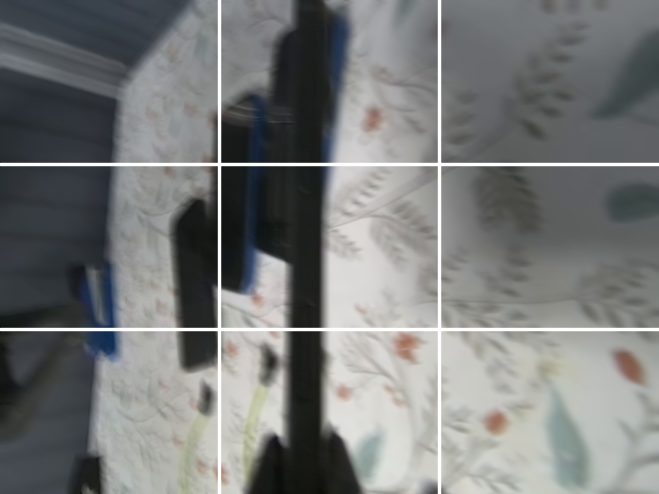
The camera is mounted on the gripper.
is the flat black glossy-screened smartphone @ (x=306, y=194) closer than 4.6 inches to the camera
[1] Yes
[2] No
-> [1] Yes
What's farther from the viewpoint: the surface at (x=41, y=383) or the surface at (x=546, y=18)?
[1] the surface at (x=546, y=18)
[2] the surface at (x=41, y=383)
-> [2] the surface at (x=41, y=383)
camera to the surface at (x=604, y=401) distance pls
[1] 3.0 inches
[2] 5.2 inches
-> [2] 5.2 inches
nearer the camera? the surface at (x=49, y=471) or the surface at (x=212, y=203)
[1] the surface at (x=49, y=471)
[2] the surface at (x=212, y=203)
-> [2] the surface at (x=212, y=203)
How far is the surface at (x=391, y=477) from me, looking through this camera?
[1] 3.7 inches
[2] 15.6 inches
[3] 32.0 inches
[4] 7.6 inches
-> [4] 7.6 inches
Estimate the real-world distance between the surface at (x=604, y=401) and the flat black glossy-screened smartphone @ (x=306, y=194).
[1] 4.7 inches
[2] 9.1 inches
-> [1] 4.7 inches
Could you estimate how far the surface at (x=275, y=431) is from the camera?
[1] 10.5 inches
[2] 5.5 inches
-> [1] 10.5 inches
